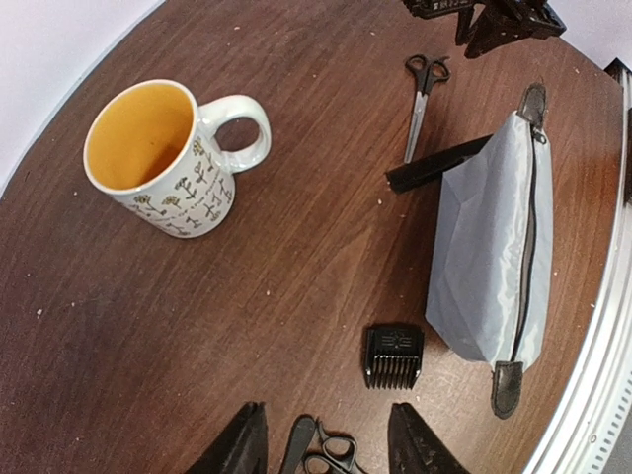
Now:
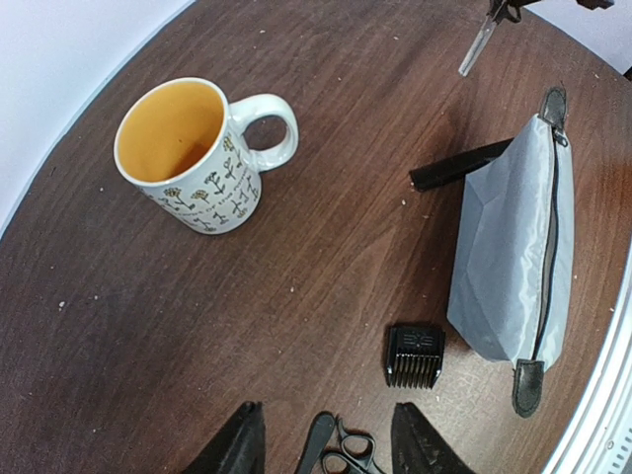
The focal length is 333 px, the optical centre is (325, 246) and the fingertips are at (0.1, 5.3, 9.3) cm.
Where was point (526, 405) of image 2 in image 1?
[505, 407]
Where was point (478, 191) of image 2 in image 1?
[455, 189]
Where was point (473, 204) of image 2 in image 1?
[450, 203]
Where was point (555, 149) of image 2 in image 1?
[533, 147]
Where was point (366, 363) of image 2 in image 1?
[345, 366]
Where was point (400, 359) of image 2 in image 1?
[379, 361]
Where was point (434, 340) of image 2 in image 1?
[412, 341]
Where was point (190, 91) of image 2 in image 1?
[159, 94]
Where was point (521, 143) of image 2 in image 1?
[500, 141]
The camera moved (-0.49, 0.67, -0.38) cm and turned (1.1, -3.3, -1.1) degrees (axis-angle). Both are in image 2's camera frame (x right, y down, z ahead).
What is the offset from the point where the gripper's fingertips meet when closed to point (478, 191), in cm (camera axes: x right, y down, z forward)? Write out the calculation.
Match in image 1: (455, 189)
Lens distortion: too large to triangulate
Depth ≈ 27.2 cm
Right of the camera ≈ 13.6 cm
Down from the camera ≈ -5.0 cm
From the fingertips = (right, down, depth) - fingertips = (13.6, -5.0, 27.2) - (0.1, 5.3, 9.3) = (13.5, -10.3, 17.9) cm
Between the fingers? no
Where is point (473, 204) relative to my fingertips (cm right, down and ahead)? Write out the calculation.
Match in image 1: (450, 203)
Lens distortion: small
With the camera's turn undone = (450, 203) rotated by (-1.1, 3.3, 1.1) degrees = (473, 211)
Shift in y = 211 - 204 = 7 px, too small to triangulate
Depth ≈ 27.2 cm
Right of the camera ≈ 13.1 cm
Down from the camera ≈ -3.7 cm
From the fingertips = (right, down, depth) - fingertips = (13.1, -3.7, 27.2) - (0.1, 5.3, 9.3) = (13.0, -9.0, 17.9) cm
Between the fingers? no
